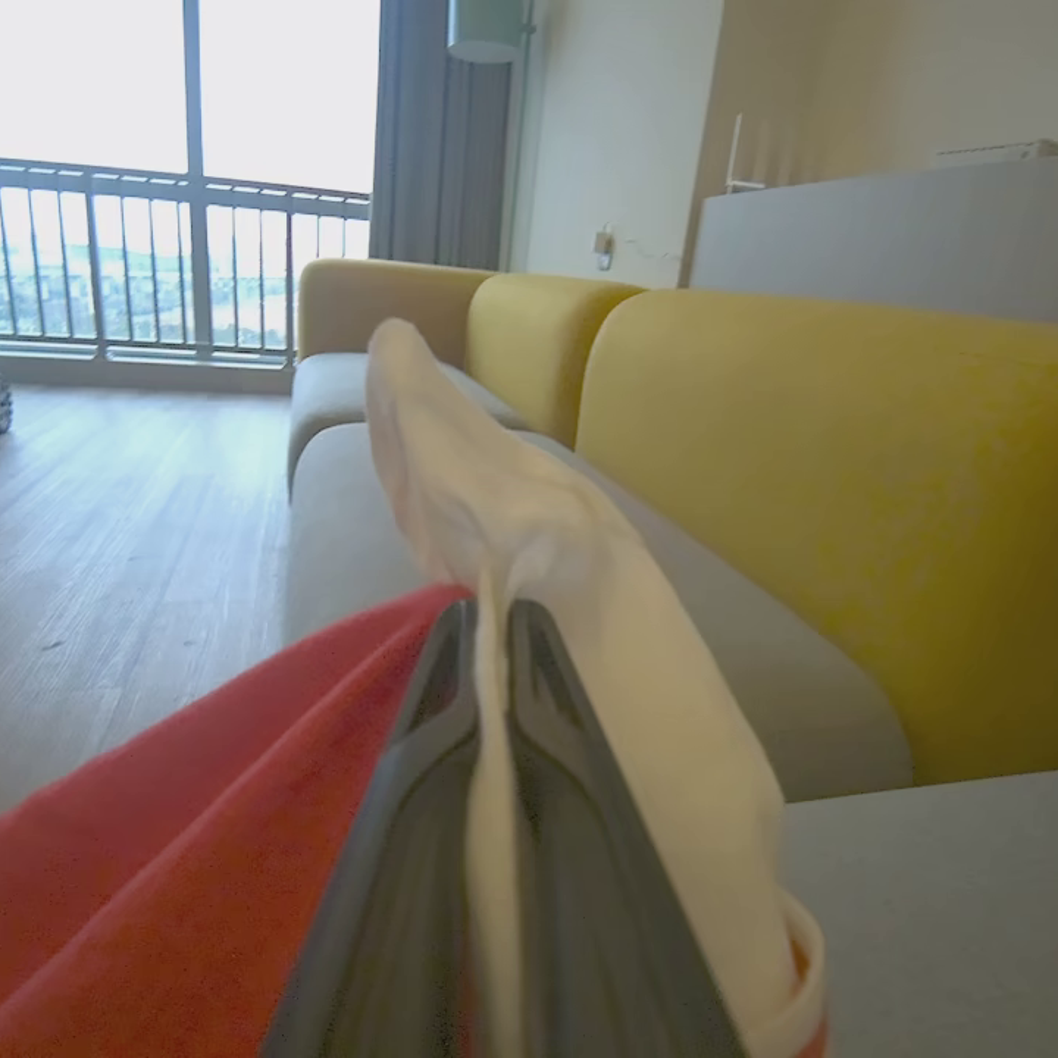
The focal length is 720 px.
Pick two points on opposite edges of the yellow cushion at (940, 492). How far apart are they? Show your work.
Actual size ≈ 44.6 cm
Opposite edges: (911, 747), (960, 318)
Apparent size = √((960 − 911)² + (747 − 318)²) = 432 px
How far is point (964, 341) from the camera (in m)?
0.722
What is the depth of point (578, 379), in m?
1.666
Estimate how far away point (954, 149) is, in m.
1.388
